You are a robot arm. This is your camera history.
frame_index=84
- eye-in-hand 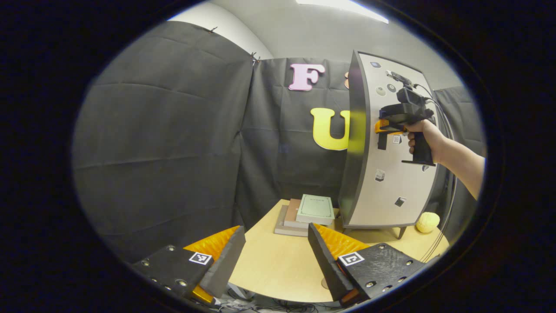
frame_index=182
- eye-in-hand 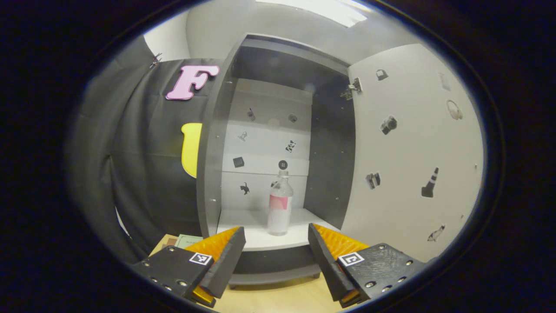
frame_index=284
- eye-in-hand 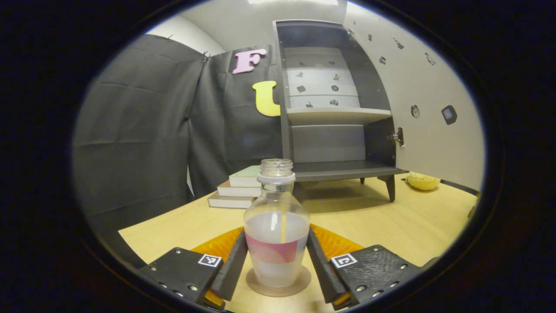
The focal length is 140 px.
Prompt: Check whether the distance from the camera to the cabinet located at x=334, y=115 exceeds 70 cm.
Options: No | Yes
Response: No

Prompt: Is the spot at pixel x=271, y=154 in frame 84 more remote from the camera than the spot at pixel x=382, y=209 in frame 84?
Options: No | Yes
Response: Yes

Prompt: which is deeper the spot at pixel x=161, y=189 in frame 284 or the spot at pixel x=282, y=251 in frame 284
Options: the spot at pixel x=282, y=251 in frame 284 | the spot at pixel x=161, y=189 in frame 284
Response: the spot at pixel x=161, y=189 in frame 284

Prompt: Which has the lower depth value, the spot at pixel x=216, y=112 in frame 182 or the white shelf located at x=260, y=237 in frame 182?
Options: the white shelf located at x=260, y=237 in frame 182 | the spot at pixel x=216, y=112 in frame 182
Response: the spot at pixel x=216, y=112 in frame 182

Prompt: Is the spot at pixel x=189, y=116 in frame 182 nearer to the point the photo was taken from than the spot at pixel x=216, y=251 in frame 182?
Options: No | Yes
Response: No

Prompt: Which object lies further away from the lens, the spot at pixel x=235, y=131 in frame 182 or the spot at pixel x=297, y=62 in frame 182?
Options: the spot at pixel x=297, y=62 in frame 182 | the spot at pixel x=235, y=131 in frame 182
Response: the spot at pixel x=235, y=131 in frame 182

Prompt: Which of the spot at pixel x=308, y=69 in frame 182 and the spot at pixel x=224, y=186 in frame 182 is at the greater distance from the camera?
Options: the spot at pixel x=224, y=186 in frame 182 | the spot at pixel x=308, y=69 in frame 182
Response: the spot at pixel x=224, y=186 in frame 182

